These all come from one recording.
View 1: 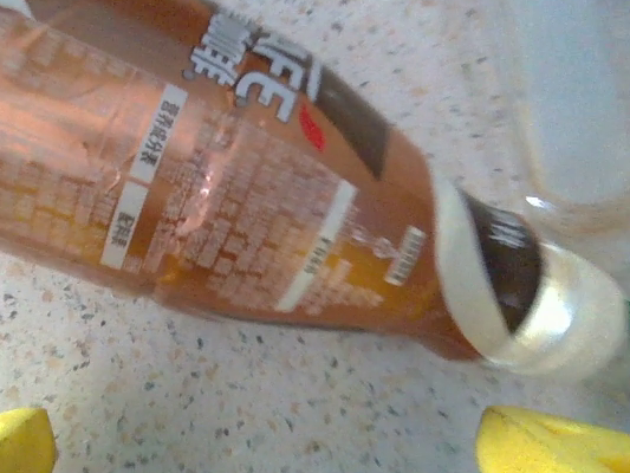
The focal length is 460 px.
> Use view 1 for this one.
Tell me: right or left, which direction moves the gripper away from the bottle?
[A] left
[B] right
B
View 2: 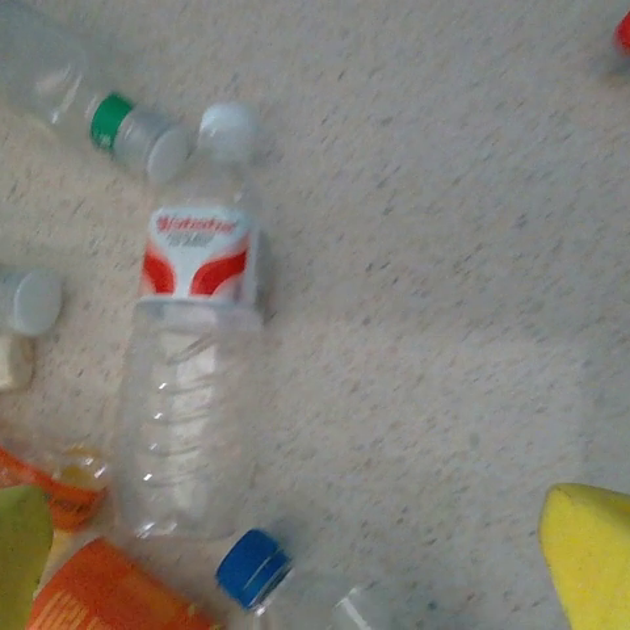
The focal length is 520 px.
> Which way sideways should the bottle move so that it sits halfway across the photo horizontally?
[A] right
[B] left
A
